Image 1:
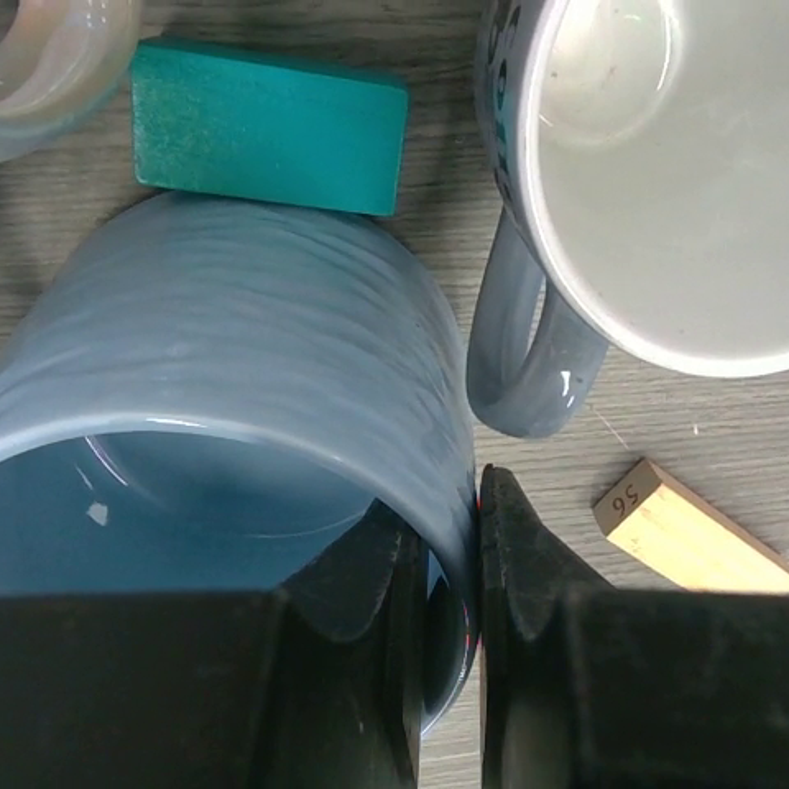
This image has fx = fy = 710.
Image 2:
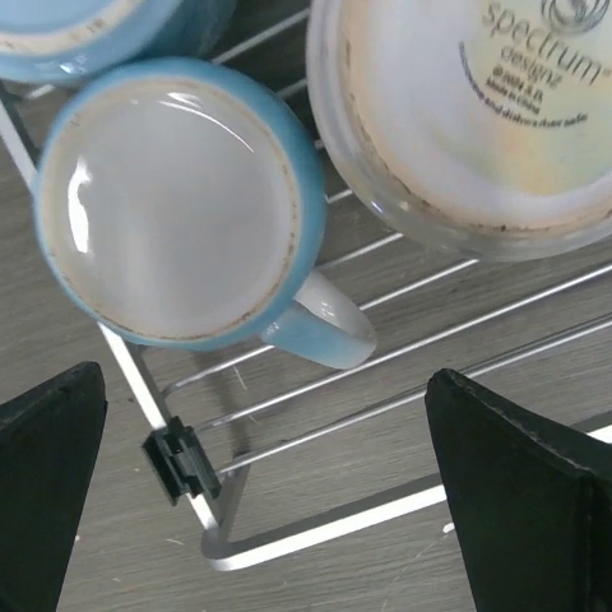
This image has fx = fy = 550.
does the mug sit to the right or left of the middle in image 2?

right

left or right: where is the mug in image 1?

right

